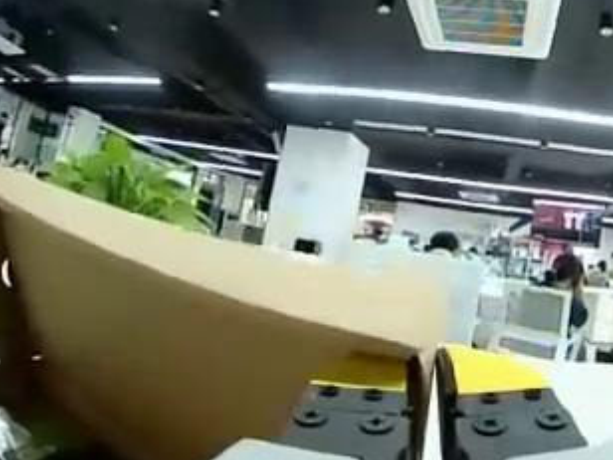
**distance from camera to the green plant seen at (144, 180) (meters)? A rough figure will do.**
0.75m

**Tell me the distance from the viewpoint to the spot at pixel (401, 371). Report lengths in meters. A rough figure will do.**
0.09m

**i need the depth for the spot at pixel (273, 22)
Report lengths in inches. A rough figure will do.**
124in

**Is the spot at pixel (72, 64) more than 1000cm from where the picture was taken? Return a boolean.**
False

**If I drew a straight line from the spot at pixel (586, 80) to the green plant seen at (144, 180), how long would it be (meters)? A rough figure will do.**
3.50m

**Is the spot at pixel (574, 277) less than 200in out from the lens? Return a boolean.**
True

